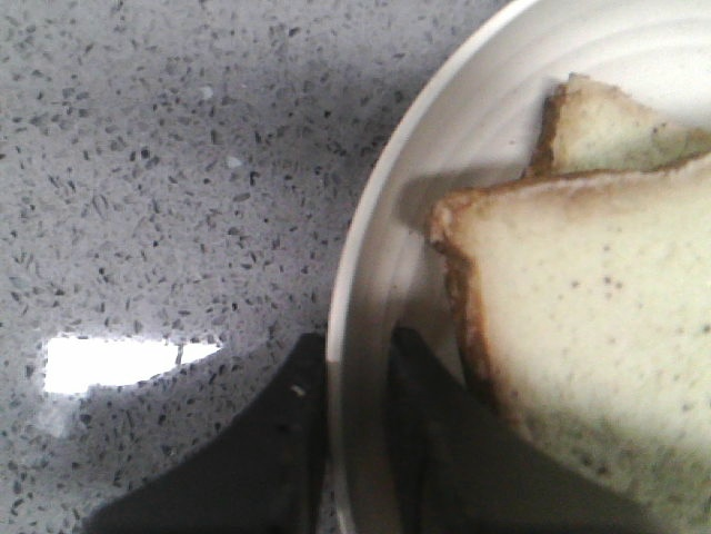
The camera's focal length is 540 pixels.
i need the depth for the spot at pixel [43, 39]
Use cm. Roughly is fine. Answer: The depth is 13 centimeters.
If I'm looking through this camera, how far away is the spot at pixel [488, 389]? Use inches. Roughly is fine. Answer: Somewhere near 4 inches.
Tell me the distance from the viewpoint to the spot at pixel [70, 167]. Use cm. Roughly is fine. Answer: Approximately 13 centimeters.
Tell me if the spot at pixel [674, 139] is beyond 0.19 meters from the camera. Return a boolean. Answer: False
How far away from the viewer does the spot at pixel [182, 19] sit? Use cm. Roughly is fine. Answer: It's roughly 14 centimeters from the lens.
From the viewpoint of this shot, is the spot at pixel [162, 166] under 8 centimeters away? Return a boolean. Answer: False
